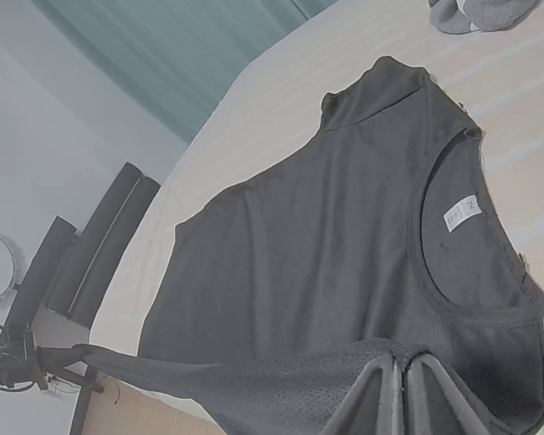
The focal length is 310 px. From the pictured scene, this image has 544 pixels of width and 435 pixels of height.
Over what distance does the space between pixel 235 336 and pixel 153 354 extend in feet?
0.76

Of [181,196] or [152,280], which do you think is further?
[181,196]

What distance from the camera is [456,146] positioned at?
0.25 metres

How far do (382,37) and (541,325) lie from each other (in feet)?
1.96

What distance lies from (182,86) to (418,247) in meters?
2.50

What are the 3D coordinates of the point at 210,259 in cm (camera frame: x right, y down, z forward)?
(-9.7, 6.5, 51.4)

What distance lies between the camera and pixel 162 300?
59.0 centimetres

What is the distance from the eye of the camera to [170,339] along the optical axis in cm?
47.9

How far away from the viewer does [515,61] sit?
9.46 inches

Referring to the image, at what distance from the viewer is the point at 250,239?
1.458 ft

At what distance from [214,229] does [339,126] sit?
275mm

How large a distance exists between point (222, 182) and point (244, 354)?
45.2 cm

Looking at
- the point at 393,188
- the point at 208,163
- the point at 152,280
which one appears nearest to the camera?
the point at 393,188

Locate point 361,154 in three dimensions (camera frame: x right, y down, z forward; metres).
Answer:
(0.101, -0.074, 0.353)

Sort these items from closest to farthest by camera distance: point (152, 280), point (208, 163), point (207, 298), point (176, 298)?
point (207, 298) < point (176, 298) < point (152, 280) < point (208, 163)

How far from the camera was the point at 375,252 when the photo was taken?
0.26 m

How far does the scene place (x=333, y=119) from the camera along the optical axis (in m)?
0.46

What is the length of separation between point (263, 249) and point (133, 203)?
7.594 feet

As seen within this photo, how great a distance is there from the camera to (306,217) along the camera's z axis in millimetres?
370

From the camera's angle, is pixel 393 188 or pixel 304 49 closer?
pixel 393 188

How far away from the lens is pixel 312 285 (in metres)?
0.30

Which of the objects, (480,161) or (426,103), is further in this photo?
(426,103)

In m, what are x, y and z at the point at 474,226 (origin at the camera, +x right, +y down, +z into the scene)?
(0.144, 0.008, 0.194)
